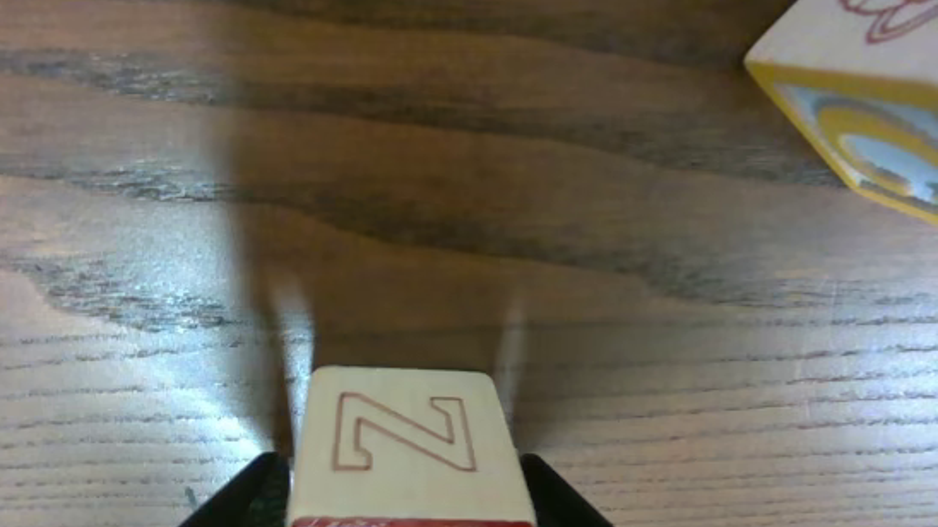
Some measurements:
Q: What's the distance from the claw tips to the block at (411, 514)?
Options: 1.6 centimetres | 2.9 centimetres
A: 2.9 centimetres
